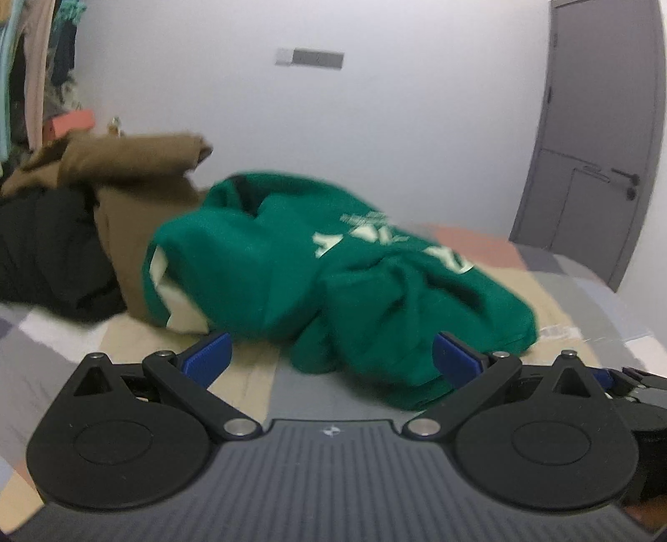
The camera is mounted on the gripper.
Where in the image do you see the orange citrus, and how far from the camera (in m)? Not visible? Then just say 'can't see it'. can't see it
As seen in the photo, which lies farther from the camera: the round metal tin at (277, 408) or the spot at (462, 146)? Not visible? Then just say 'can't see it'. can't see it
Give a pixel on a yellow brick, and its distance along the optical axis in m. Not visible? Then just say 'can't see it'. can't see it
Where in the image do you see the crumpled green sweatshirt, and how far from the camera (in m)? Not visible? Then just say 'can't see it'. (334, 271), 0.34 m
